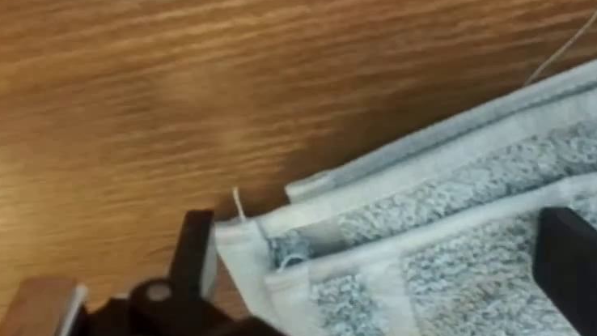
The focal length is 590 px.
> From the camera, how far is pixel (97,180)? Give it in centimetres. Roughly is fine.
It's 18 centimetres away.
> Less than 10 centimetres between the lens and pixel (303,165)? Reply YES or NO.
NO
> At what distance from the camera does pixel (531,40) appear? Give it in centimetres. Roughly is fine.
Around 16 centimetres.
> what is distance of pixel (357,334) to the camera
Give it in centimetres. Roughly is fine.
About 18 centimetres from the camera.
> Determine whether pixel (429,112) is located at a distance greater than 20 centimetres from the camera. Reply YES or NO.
NO
